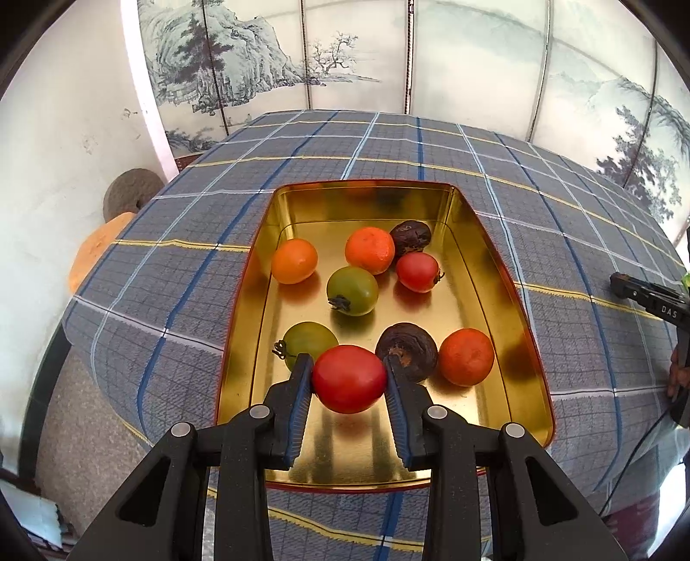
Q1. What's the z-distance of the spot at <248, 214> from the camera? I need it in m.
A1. ~0.286 m.

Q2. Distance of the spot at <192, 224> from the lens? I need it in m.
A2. ~0.281 m.

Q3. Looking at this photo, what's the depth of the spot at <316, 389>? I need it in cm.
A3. ~10.4 cm.

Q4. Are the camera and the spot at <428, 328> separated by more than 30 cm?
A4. No.

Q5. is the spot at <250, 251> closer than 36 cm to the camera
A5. Yes.

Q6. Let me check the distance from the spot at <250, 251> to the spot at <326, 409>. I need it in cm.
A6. ~11.6 cm.

